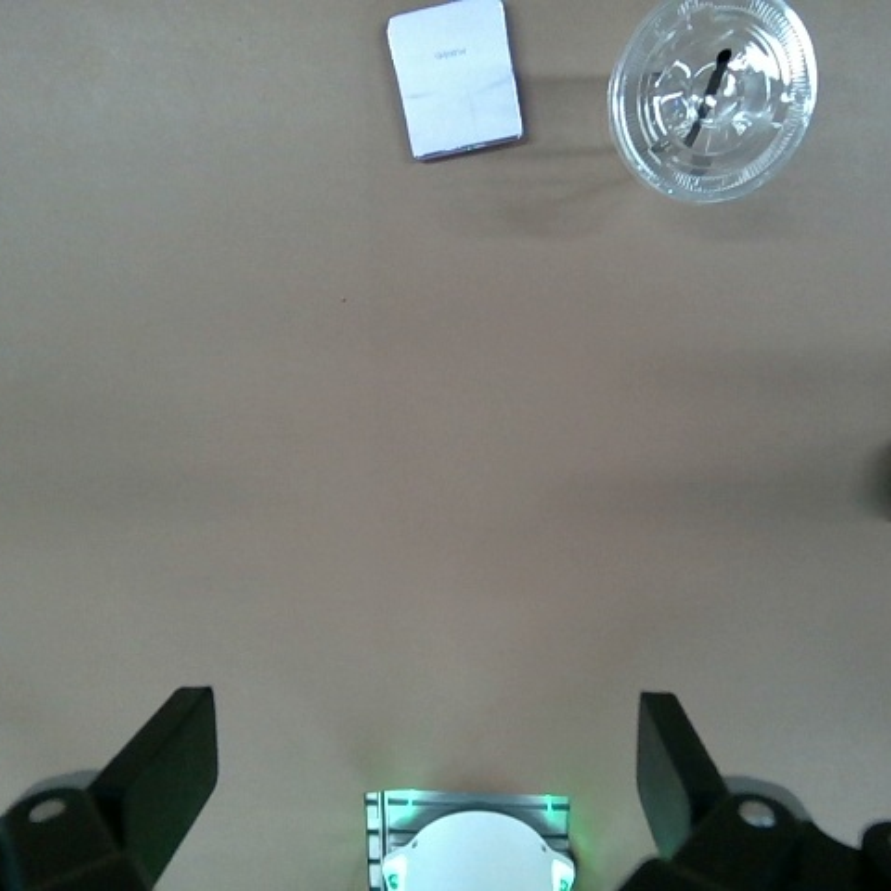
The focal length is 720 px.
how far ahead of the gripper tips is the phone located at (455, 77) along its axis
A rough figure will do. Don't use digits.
thirty-three centimetres
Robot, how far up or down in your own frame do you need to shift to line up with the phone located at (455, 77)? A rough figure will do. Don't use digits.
up twenty-six centimetres
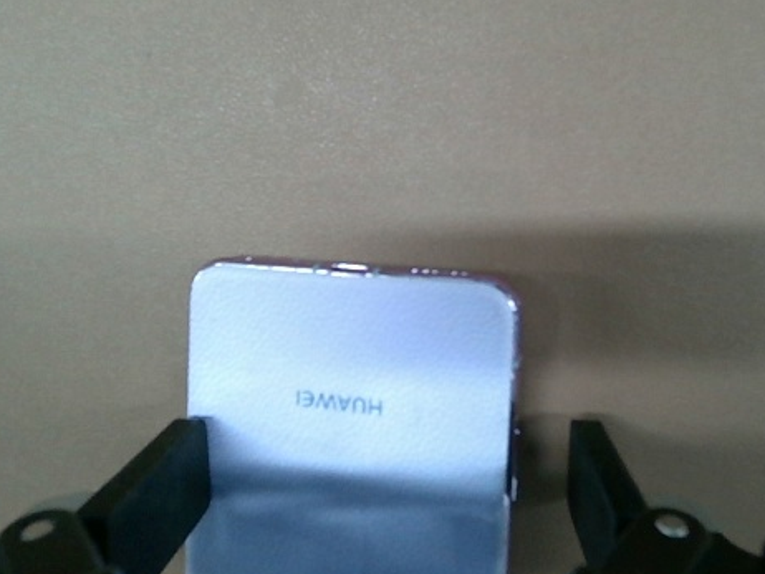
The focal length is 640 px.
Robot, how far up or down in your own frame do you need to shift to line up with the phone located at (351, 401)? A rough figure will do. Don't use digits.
up two centimetres
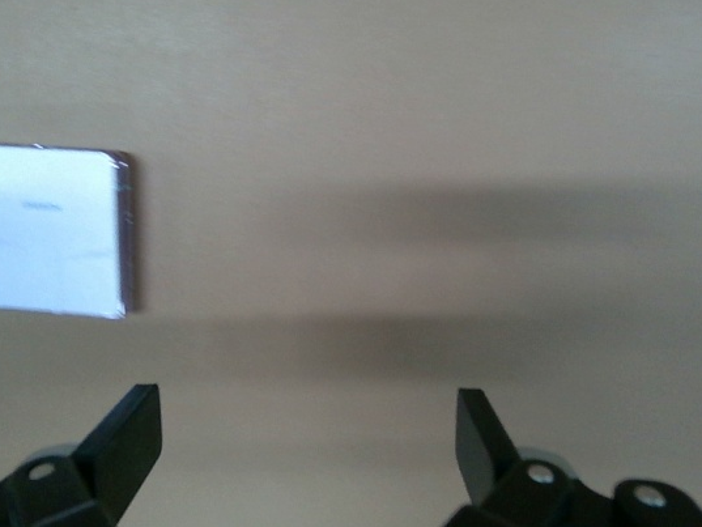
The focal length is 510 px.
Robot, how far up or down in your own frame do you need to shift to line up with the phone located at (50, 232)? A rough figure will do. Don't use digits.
up four centimetres
